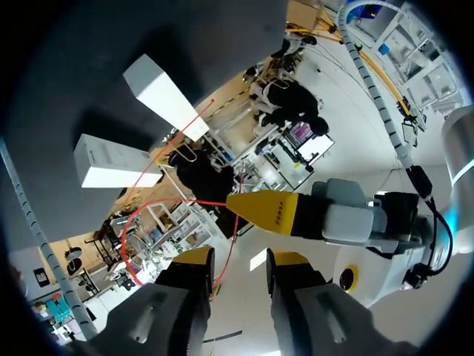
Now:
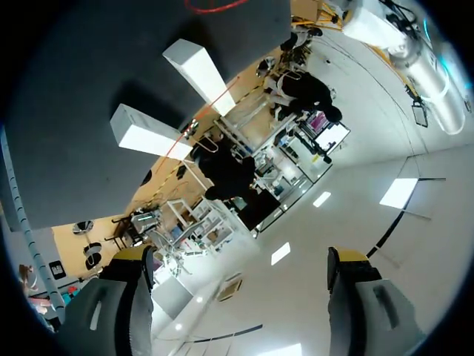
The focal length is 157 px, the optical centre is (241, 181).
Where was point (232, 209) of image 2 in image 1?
[212, 212]
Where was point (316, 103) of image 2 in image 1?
[301, 114]
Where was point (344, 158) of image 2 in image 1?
[326, 166]
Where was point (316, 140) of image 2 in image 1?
[299, 150]
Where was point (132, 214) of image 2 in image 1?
[111, 218]
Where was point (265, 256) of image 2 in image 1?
[244, 260]
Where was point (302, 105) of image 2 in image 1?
[286, 116]
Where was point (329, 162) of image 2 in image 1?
[310, 170]
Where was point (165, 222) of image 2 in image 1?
[144, 224]
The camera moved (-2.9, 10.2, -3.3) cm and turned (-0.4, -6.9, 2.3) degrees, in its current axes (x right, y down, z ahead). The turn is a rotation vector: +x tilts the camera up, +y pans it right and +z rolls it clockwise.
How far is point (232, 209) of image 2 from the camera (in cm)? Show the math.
Same point in image 1: (212, 212)
Lens distortion: small
Corrected for the turn = (212, 212) rotated by (0.4, 6.9, -2.3) degrees = (232, 211)
Shift in y = 211 − 209 = 2 px, too small to triangulate
Depth by eye ≈ 621.0 cm
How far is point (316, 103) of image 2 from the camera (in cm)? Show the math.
Same point in image 1: (301, 114)
Lens distortion: too large to triangulate
Depth by eye ≈ 140.1 cm
